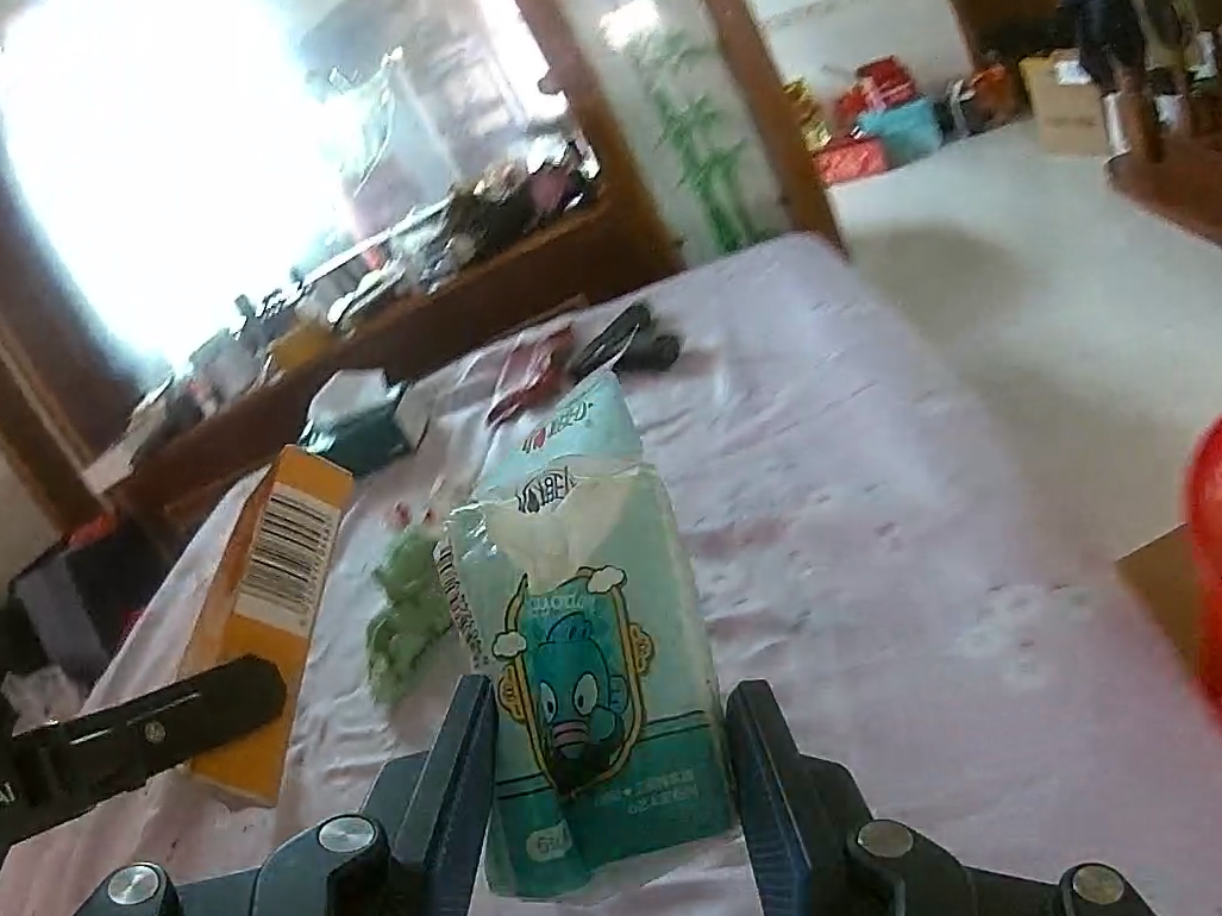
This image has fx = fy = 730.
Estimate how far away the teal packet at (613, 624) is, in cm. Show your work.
Actual span ≈ 3.8 cm
Edge pixels: (466, 649), (700, 611)
Span in the image = √((700 - 466)² + (649 - 611)²) = 237 px
Depth = focal length · actual span / span in the image = 730 · 3.8 / 237 = 11.7 cm
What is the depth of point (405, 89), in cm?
248.4
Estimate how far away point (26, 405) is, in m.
1.292
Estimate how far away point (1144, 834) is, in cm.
17.3
